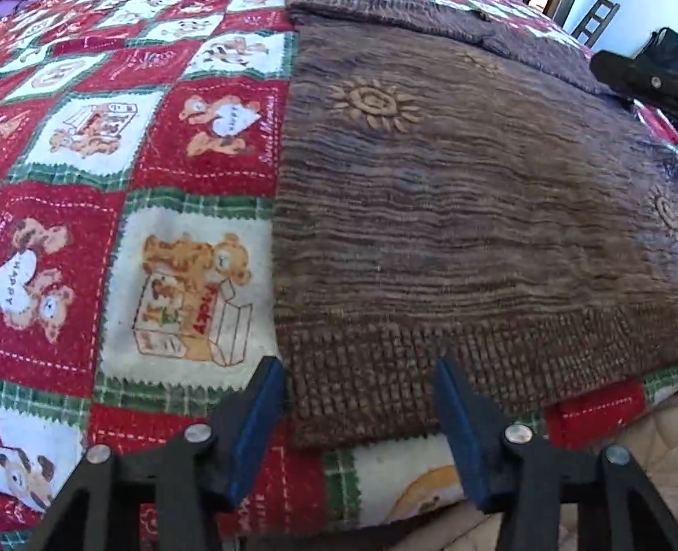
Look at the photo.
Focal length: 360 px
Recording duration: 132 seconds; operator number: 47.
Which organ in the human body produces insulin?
The pancreas
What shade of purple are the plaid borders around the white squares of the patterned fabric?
The plaid borders around the white squares are green rather than purple.
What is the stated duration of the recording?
132 seconds
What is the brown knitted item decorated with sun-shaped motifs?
It appears to be a knitted garment, such as a sweater.
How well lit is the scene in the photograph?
The scene is adequately lit, with what appears to be daylight and a brighter area towards the upper right.
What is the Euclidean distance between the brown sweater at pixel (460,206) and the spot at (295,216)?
roughly 7.8 centimetres
